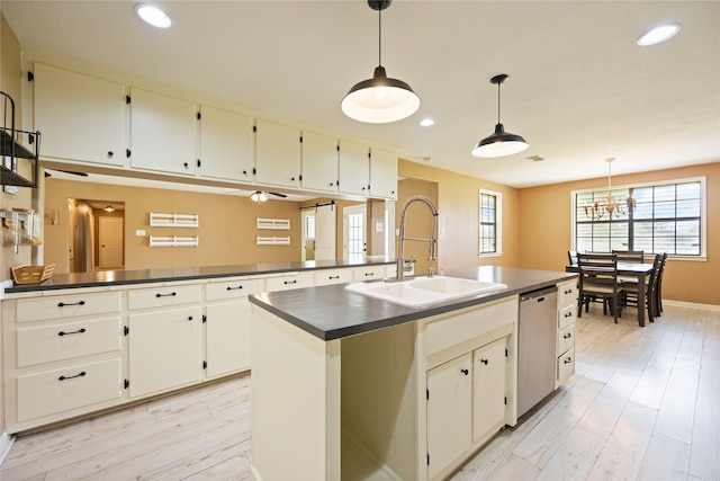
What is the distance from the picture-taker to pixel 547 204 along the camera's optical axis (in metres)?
6.72

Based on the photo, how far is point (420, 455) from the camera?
126 centimetres

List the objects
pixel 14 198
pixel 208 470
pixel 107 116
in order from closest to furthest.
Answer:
pixel 208 470, pixel 14 198, pixel 107 116

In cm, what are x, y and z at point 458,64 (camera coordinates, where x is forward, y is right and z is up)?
(219, 73, 129)

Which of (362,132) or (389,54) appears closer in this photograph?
(389,54)

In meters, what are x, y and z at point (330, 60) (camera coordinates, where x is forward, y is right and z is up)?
(2.14, -0.22, 1.30)

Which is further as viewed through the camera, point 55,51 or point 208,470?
point 55,51

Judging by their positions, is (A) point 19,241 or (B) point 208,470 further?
(A) point 19,241

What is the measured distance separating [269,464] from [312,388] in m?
0.63

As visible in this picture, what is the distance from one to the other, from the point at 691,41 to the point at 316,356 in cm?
299

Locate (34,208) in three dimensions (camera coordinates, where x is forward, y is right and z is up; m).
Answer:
(2.10, -2.31, 0.22)

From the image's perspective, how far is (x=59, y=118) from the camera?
81.4 inches

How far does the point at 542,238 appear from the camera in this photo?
6.79 m

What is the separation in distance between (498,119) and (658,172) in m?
4.64

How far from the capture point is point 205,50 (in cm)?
203

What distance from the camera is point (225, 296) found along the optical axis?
2.43 metres

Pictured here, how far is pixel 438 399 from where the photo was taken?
4.33 ft

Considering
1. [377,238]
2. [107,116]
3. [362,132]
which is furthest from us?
[377,238]

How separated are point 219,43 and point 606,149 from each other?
491cm

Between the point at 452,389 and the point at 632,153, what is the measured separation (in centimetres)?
504

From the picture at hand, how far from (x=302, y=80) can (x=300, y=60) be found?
28cm

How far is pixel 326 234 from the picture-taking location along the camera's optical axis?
7.03 m

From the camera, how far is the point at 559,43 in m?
1.93
